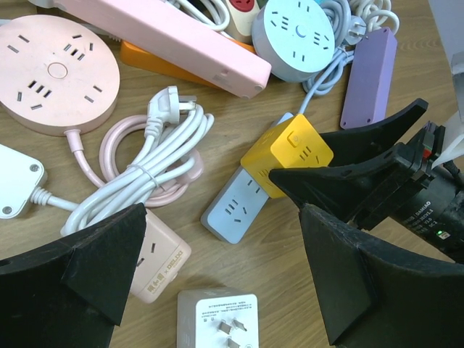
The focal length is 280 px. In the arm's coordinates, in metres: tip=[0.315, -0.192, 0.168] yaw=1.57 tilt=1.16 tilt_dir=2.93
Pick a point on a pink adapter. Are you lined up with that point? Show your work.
Pink adapter: at (158, 259)
Spot straight below the gripper: (162, 225)
Error right in the picture ≈ -0.013 m
Error up in the picture ≈ -0.031 m
Picture right, in the arm's axes = (cos(yaw), sin(yaw)) = (cos(1.57), sin(1.57)) = (0.001, 1.000)
Picture up, in the arm's axes = (-sin(yaw), cos(yaw)) = (-1.000, 0.001)
Move = error right * picture right + error up * picture up = -0.013 * (0.001, 1.000) + (-0.031) * (-1.000, 0.001) = (0.031, -0.013) m
New position = tip + move = (0.315, -0.192) + (0.031, -0.013) = (0.346, -0.205) m
Length of the move = sqrt(0.031^2 + (-0.013)^2) = 0.034 m
Lined up (within 0.02 m)? 0.034 >= 0.02, so no
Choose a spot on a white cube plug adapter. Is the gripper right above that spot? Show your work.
White cube plug adapter: at (216, 320)
Spot straight below the gripper: (162, 225)
Error right in the picture ≈ 0.038 m
Error up in the picture ≈ -0.082 m
Picture right, in the arm's axes = (cos(yaw), sin(yaw)) = (cos(1.57), sin(1.57)) = (0.001, 1.000)
Picture up, in the arm's axes = (-sin(yaw), cos(yaw)) = (-1.000, 0.001)
Move = error right * picture right + error up * picture up = 0.038 * (0.001, 1.000) + (-0.082) * (-1.000, 0.001) = (0.082, 0.038) m
New position = tip + move = (0.315, -0.192) + (0.082, 0.038) = (0.397, -0.154) m
Length of the move = sqrt(0.082^2 + 0.038^2) = 0.090 m
Lined up (within 0.02 m)? 0.090 >= 0.02, so no
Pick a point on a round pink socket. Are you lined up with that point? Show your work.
Round pink socket: at (54, 72)
Spot straight below the gripper: (162, 225)
Error right in the picture ≈ -0.103 m
Error up in the picture ≈ 0.123 m
Picture right, in the arm's axes = (cos(yaw), sin(yaw)) = (cos(1.57), sin(1.57)) = (0.001, 1.000)
Picture up, in the arm's axes = (-sin(yaw), cos(yaw)) = (-1.000, 0.001)
Move = error right * picture right + error up * picture up = -0.103 * (0.001, 1.000) + 0.123 * (-1.000, 0.001) = (-0.123, -0.103) m
New position = tip + move = (0.315, -0.192) + (-0.123, -0.103) = (0.192, -0.295) m
Length of the move = sqrt((-0.123)^2 + (-0.103)^2) = 0.160 m
Lined up (within 0.02 m)? 0.160 >= 0.02, so no
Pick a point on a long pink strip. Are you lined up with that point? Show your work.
Long pink strip: at (181, 40)
Spot straight below the gripper: (162, 225)
Error right in the picture ≈ -0.006 m (as if seen from straight overhead; perspective puts the point's pixel right of the landing spot)
Error up in the picture ≈ 0.155 m
Picture right, in the arm's axes = (cos(yaw), sin(yaw)) = (cos(1.57), sin(1.57)) = (0.001, 1.000)
Picture up, in the arm's axes = (-sin(yaw), cos(yaw)) = (-1.000, 0.001)
Move = error right * picture right + error up * picture up = -0.006 * (0.001, 1.000) + 0.155 * (-1.000, 0.001) = (-0.155, -0.006) m
New position = tip + move = (0.315, -0.192) + (-0.155, -0.006) = (0.160, -0.198) m
Length of the move = sqrt((-0.155)^2 + (-0.006)^2) = 0.155 m
Lined up (within 0.02 m)? 0.155 >= 0.02, so no
